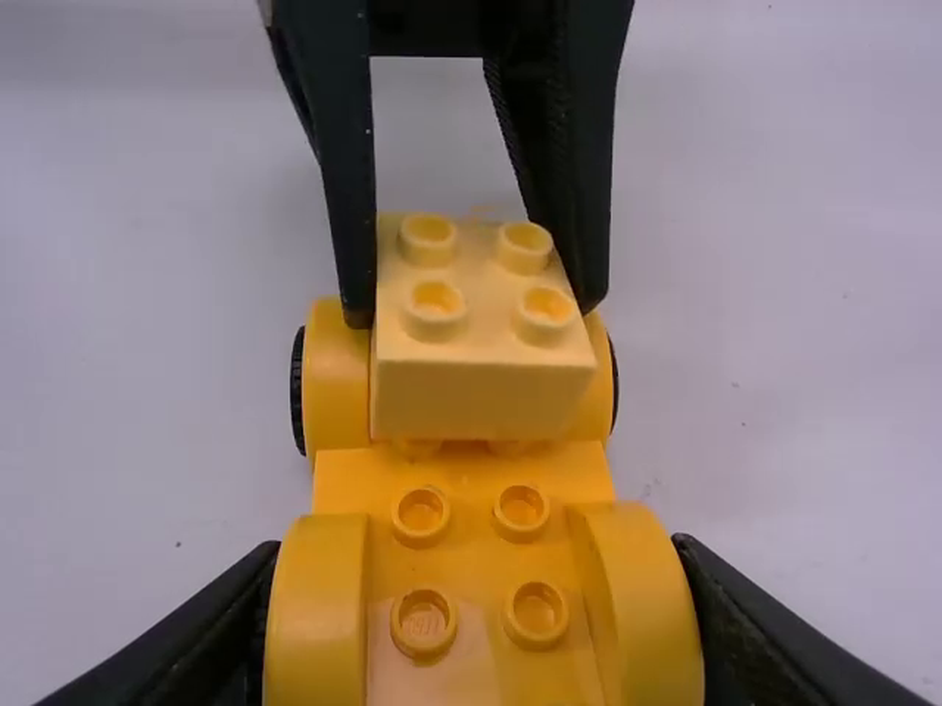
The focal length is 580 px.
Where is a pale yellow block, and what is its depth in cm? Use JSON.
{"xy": [479, 346], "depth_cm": 8.4}
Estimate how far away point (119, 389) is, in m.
0.132
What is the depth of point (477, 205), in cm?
18.7
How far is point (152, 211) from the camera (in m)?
0.176
